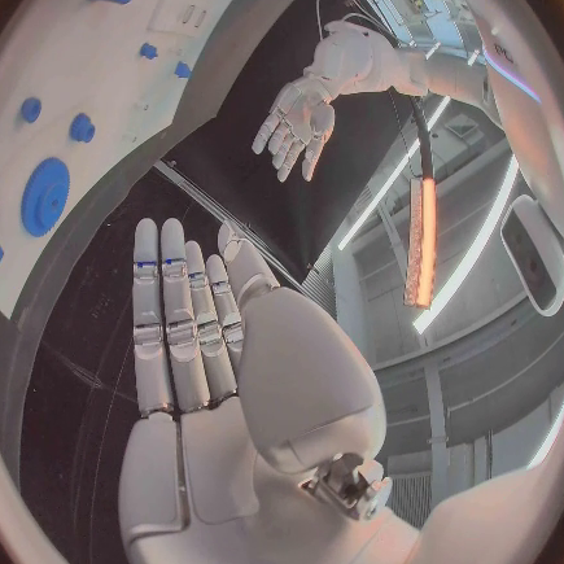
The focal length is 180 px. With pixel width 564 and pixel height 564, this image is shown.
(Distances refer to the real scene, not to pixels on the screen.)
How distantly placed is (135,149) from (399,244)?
269.5cm

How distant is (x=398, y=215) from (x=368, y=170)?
6.032ft

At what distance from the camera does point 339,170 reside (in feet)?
3.86

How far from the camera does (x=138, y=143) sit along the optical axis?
223mm

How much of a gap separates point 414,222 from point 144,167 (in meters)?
0.84

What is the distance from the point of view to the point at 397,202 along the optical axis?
2.58 metres

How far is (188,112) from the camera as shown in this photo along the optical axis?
34.9cm

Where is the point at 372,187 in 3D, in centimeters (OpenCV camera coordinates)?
(156.9, -130.4, 265.7)

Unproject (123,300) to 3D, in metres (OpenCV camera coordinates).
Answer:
(-0.803, 0.068, 0.670)

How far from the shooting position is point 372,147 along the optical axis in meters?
1.11

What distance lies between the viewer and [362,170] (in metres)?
1.22

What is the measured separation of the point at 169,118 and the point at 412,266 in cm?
79.6

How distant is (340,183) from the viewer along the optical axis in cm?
124.2

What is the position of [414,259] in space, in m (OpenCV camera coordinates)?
(0.472, -0.066, 0.528)

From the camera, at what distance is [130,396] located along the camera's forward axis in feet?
1.90

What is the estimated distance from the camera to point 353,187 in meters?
1.29

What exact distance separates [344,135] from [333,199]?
0.41 meters

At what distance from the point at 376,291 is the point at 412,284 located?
2698 mm
